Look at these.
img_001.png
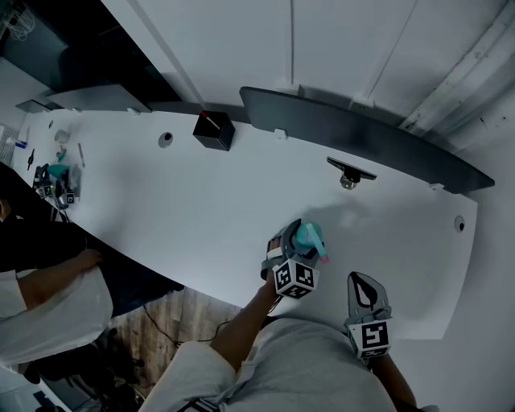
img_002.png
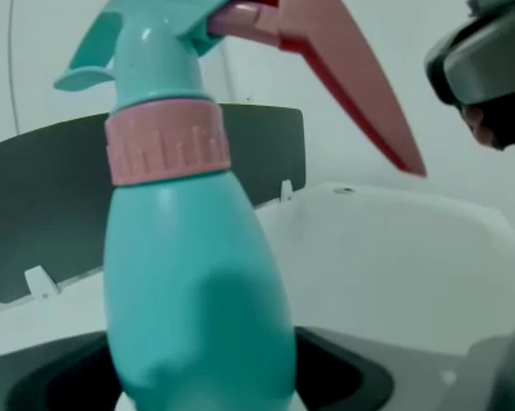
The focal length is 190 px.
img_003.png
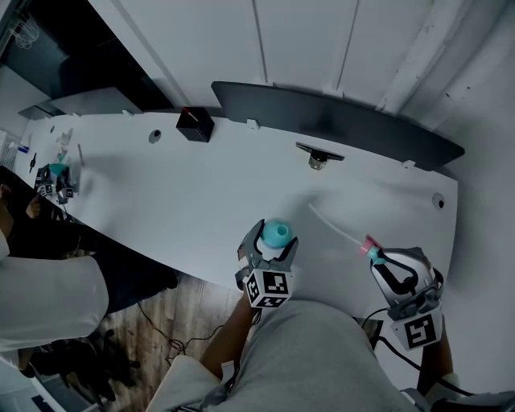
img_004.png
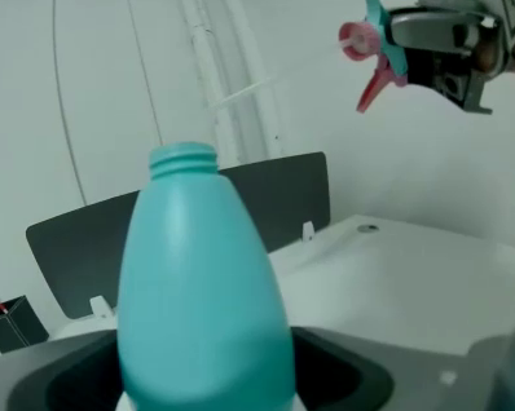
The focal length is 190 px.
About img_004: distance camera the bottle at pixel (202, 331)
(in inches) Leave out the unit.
2.0

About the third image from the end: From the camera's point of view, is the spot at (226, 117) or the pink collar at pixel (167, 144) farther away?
spot at (226, 117)

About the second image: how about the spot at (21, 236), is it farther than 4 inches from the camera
yes

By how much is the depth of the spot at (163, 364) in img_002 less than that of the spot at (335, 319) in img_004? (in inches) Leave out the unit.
9.2

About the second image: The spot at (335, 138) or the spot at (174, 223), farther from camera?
spot at (335, 138)

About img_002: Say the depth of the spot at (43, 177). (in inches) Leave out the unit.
6.6

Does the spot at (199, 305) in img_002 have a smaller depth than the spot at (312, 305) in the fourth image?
yes

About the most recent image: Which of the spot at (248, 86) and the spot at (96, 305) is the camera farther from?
spot at (248, 86)

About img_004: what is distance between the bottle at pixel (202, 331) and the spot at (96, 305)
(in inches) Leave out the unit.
16.9

